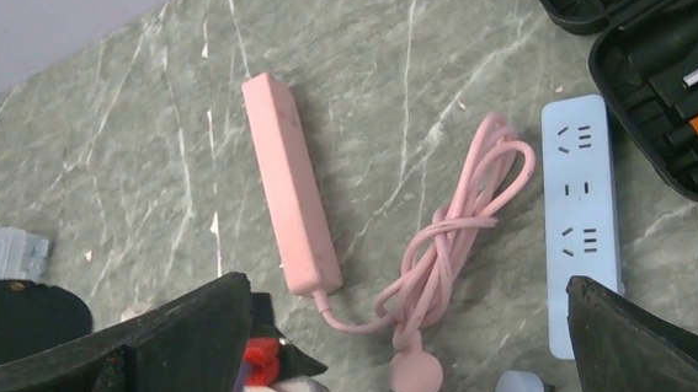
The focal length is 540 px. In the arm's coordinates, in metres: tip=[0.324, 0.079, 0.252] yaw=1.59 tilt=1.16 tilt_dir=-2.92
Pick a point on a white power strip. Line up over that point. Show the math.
White power strip: at (575, 124)
Spot straight below the gripper: (568, 325)
Error right in the image ≈ 0.019 m
Error up in the image ≈ 0.132 m
Image right, in the arm's axes = (cos(yaw), sin(yaw)) = (cos(1.59), sin(1.59)) = (-0.019, 1.000)
Image up, in the arm's axes = (-sin(yaw), cos(yaw)) = (-1.000, -0.019)
Move = error right × image right + error up × image up = 0.019 × (-0.019, 1.000) + 0.132 × (-1.000, -0.019) = (-0.132, 0.016) m
Target = tip + move = (0.324, 0.079) + (-0.132, 0.016) = (0.192, 0.095) m
Distance to move = √((-0.132)² + 0.016²) = 0.133 m
Lined up to begin with (within 0.02 m)? 0.133 ≥ 0.02, so no
